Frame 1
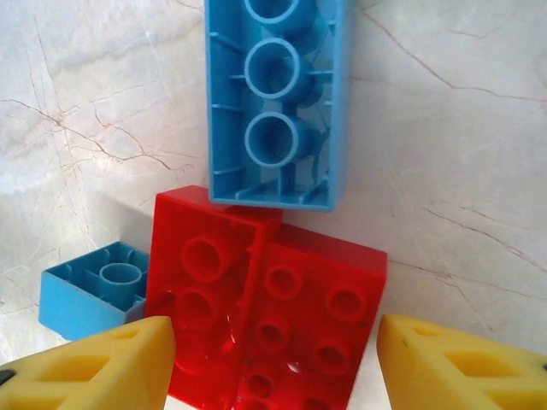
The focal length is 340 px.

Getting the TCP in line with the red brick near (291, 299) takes 4 mm to the right and 13 mm up.
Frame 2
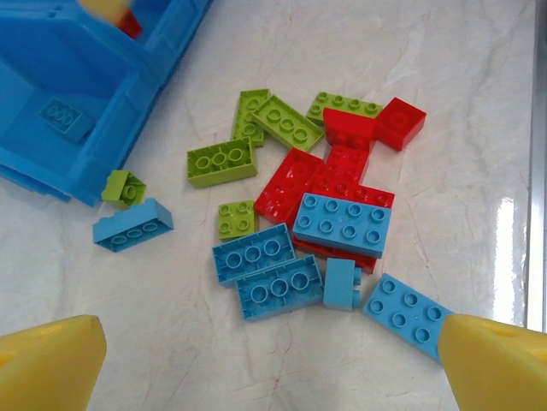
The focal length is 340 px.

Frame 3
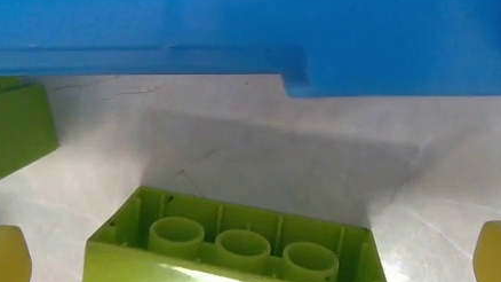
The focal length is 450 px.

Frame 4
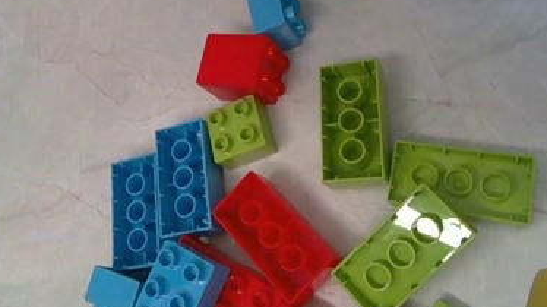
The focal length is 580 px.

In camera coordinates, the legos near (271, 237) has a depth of 292 mm.
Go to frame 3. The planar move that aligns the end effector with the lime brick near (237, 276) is 3 mm to the left and 3 mm down.
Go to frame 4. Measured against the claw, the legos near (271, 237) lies right.
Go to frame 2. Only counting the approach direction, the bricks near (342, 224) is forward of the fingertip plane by 136 mm.
